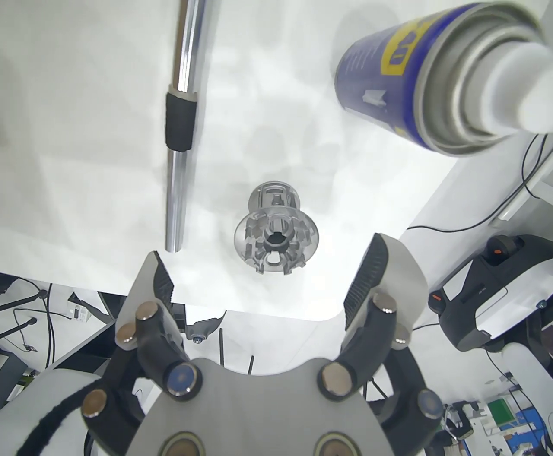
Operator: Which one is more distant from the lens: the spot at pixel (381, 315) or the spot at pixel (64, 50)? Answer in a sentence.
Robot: Of the spot at pixel (381, 315) and the spot at pixel (64, 50), the more distant from the viewpoint is the spot at pixel (64, 50).
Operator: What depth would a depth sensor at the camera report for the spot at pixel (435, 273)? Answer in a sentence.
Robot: Measured from the camera, the spot at pixel (435, 273) is 1114 mm away.
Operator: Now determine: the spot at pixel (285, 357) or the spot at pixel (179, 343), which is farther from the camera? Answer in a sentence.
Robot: Ranking the spot at pixel (285, 357) and the spot at pixel (179, 343) by depth, the farther comes out as the spot at pixel (285, 357).
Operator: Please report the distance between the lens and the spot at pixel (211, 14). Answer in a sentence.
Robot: From the lens, the spot at pixel (211, 14) is about 111 mm away.
